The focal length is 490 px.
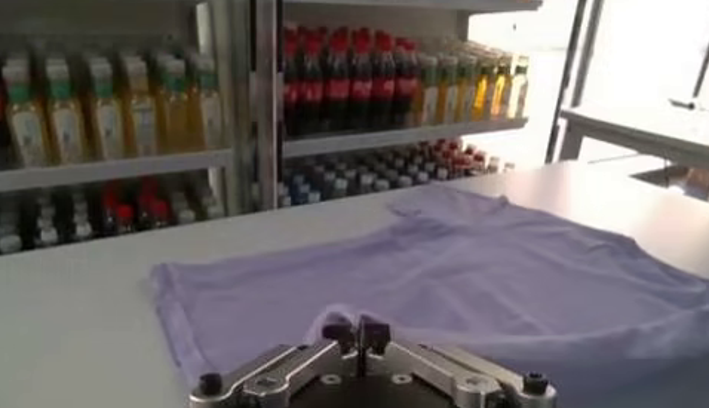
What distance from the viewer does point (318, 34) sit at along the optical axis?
4.413ft

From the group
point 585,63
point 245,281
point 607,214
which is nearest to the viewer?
point 245,281

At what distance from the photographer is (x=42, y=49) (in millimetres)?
1017

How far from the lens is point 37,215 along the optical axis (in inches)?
42.88

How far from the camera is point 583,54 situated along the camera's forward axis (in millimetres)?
2707

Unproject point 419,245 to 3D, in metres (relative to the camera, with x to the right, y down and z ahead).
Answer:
(0.076, 0.050, 0.593)

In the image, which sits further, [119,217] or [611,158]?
[611,158]

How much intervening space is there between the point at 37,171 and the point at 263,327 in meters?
0.742

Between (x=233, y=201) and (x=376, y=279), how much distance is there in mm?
782

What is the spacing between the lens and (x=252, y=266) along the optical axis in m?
0.513

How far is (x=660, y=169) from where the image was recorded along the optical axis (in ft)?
11.041

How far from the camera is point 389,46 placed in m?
1.294

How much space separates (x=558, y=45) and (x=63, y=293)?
2.412 meters

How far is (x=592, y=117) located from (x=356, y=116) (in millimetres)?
665

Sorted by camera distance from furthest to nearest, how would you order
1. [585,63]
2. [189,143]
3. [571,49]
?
1. [585,63]
2. [571,49]
3. [189,143]

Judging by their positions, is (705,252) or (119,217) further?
(119,217)

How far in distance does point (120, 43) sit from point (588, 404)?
118.5 centimetres

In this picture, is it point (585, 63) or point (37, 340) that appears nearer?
point (37, 340)

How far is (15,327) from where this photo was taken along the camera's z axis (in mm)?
395

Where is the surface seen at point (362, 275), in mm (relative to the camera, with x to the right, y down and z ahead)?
(8, 76, 522)

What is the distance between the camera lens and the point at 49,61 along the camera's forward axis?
3.028 feet

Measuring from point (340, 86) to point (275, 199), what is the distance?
0.340 metres

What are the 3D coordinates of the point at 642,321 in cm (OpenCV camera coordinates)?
(27.7, 11.3, 48.3)
